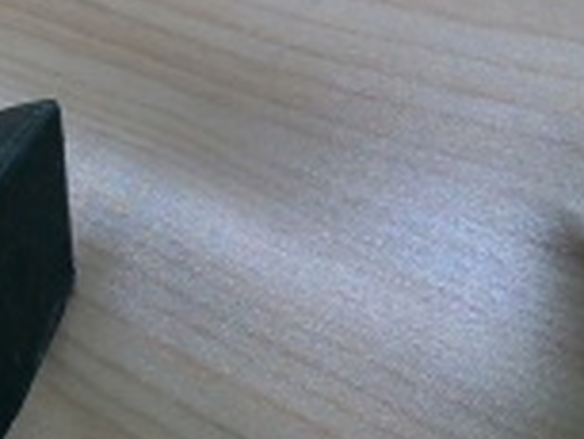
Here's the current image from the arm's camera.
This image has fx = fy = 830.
viewer distance to the surface at <257, 24>	12.1 centimeters
true distance the surface at <532, 9> to the surface at <250, 330>	6.4 centimeters
camera-to-surface at <66, 303> distance	10.4 centimeters
depth reading for the surface at <66, 89>	11.6 centimeters
